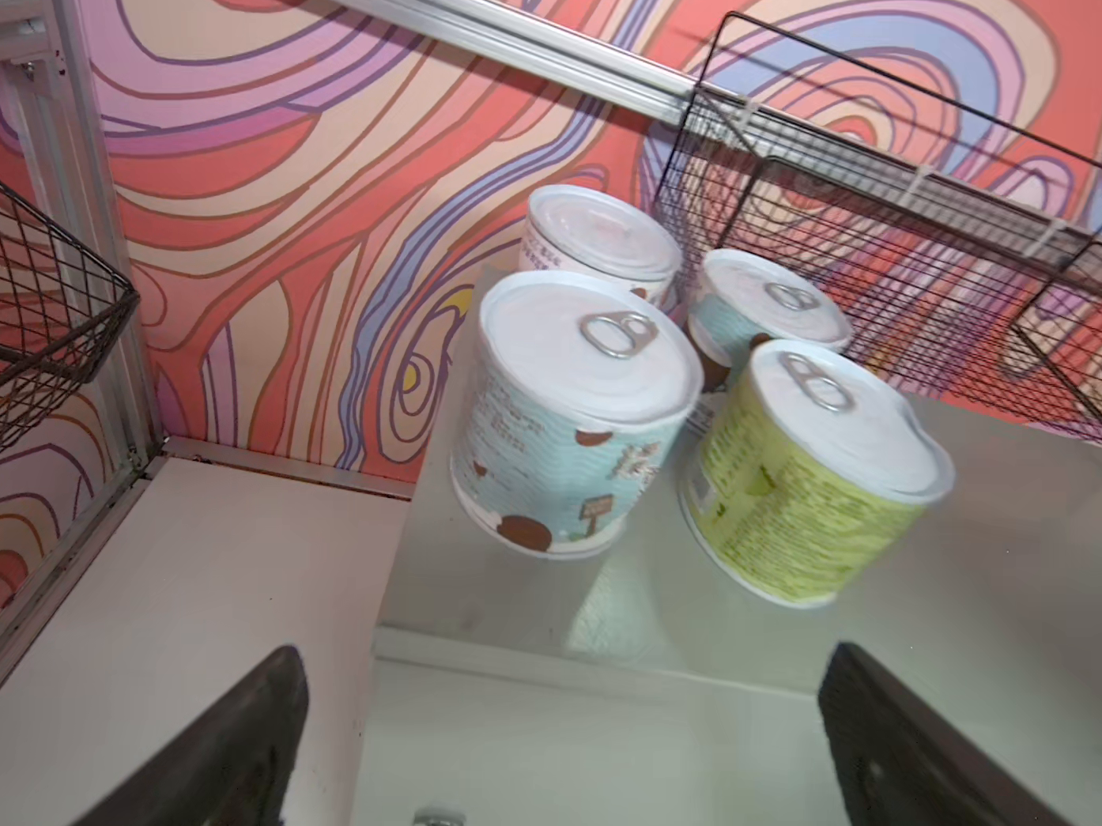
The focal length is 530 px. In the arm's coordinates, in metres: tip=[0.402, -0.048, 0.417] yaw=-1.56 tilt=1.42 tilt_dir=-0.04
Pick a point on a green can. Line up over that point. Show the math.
Green can: at (816, 472)
Going straight down, the gripper lands at: (484, 809)
Error right in the picture: about 0.085 m
Error up in the picture: about 0.072 m
Picture right, in the arm's axes = (cos(yaw), sin(yaw)) = (cos(-1.56), sin(-1.56)) = (0.011, -1.000)
Picture up, in the arm's axes = (-sin(yaw), cos(yaw)) = (1.000, 0.011)
Move = error right * picture right + error up * picture up = 0.085 * (0.011, -1.000) + 0.072 * (1.000, 0.011) = (0.073, -0.084) m
Goal = tip + move = (0.402, -0.048) + (0.073, -0.084) = (0.475, -0.132) m
Distance to move = sqrt(0.073^2 + (-0.084)^2) = 0.111 m
Lined up already (within 0.02 m)? 0.111 >= 0.02, so no
